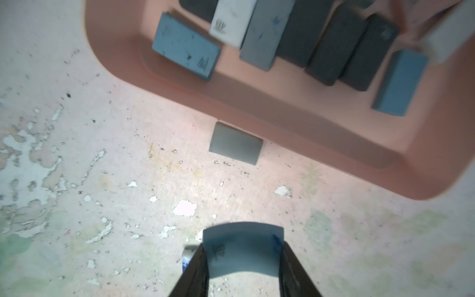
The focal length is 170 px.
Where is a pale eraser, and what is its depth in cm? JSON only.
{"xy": [233, 13], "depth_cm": 12.0}
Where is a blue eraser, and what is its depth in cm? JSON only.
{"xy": [178, 43], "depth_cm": 12.4}
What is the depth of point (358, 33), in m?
0.124
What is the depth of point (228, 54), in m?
0.137
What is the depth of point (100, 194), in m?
0.165
